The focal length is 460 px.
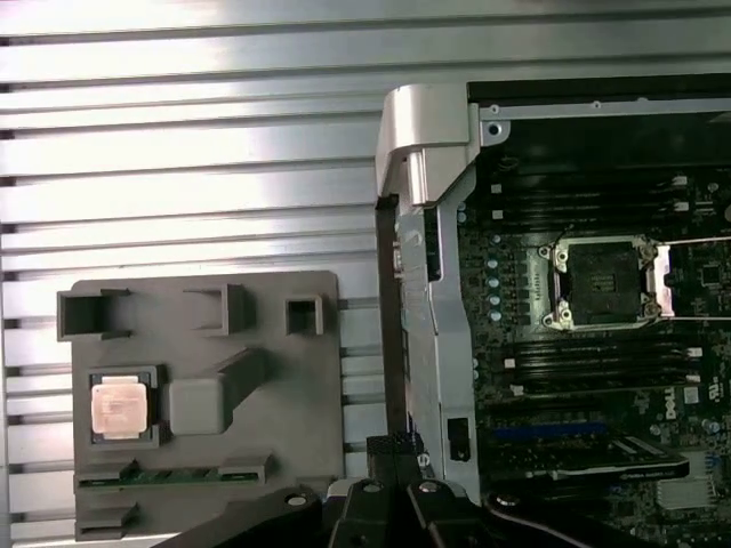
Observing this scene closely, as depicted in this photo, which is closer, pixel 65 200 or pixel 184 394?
pixel 184 394

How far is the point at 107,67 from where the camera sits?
15.07 inches

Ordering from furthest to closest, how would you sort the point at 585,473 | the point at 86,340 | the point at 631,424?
the point at 631,424 > the point at 86,340 > the point at 585,473

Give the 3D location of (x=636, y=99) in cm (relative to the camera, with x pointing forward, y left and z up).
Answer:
(21.7, -13.2, 8.6)

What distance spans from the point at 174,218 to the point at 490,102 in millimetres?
278

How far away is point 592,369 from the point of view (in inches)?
14.20

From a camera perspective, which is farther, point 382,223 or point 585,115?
point 382,223

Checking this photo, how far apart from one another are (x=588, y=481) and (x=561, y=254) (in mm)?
168

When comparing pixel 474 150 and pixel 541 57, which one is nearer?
pixel 474 150

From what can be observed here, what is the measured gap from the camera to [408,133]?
0.706ft

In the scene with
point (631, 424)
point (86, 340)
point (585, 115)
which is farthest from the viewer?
point (631, 424)

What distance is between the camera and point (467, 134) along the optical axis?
0.700 ft

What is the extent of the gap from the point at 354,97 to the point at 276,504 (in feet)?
1.152

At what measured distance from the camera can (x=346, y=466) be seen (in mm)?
375

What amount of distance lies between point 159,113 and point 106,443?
0.274m

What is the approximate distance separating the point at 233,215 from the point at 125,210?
9.1 centimetres

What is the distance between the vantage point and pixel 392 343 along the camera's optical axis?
1.189ft

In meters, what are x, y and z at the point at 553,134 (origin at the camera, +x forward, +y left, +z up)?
(0.245, -0.103, 0.078)

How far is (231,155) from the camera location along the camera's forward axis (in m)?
0.382

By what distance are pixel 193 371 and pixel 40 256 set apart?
164 millimetres

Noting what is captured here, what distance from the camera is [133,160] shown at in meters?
0.380

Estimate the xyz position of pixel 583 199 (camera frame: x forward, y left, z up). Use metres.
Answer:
(0.365, -0.178, 0.064)

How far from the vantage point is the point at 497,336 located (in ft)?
1.189
